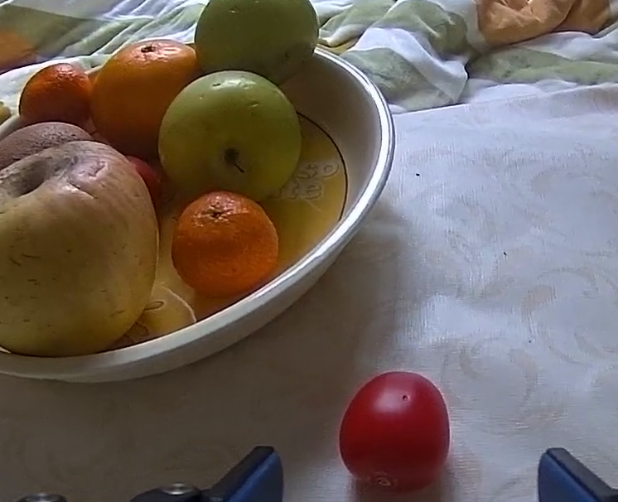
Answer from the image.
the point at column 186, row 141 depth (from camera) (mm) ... 221
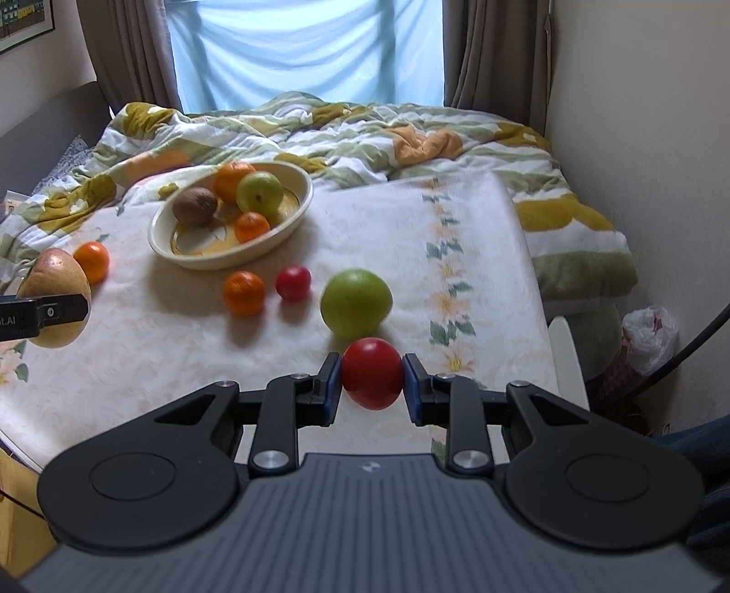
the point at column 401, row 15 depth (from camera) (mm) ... 1133
